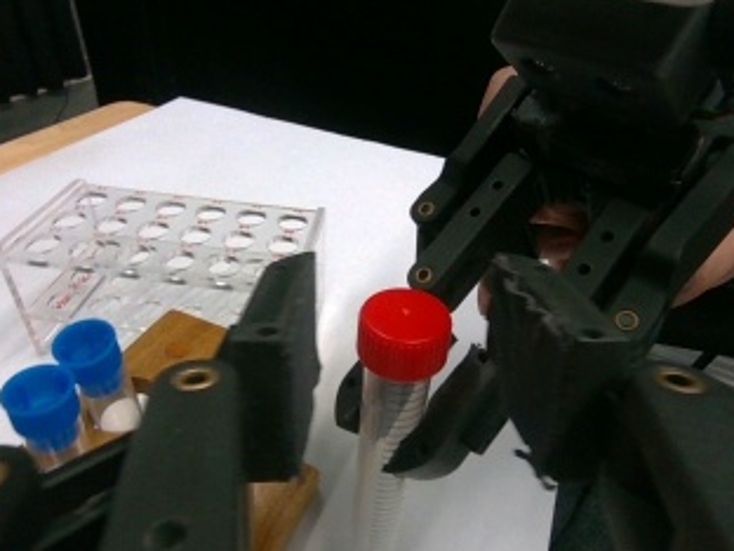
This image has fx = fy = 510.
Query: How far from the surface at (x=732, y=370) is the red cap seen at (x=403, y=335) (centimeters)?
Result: 147.2
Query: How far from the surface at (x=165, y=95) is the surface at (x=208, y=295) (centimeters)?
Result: 124.6
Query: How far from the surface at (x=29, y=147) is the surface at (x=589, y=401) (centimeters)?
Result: 62.7
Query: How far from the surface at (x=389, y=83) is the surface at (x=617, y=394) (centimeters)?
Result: 99.5
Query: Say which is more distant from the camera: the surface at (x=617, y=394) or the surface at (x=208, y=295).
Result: surface at (x=208, y=295)
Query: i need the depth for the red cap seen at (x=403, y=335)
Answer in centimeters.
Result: 10.7
